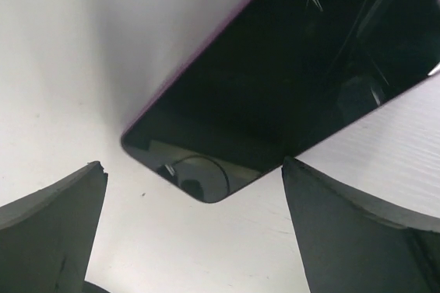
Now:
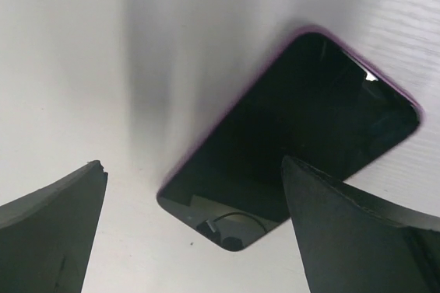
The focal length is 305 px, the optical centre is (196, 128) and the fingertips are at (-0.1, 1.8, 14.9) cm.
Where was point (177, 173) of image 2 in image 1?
[140, 117]
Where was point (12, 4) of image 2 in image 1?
out of view
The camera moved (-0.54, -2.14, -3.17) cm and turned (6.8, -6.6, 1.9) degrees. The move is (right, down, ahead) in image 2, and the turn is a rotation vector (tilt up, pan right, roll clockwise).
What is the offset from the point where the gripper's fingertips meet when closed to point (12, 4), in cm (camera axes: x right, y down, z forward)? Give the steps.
In image 1: out of view, so can't triangulate
Depth by eye ≈ 16.9 cm
Right of the camera ≈ -10.3 cm
Down from the camera ≈ -7.0 cm
Offset = (right, down, depth) - fingertips = (-10.3, -7.0, 16.9) - (-0.1, 1.8, 14.9) = (-10.2, -8.8, 2.0) cm
Would closing now pinch that exact spot? no
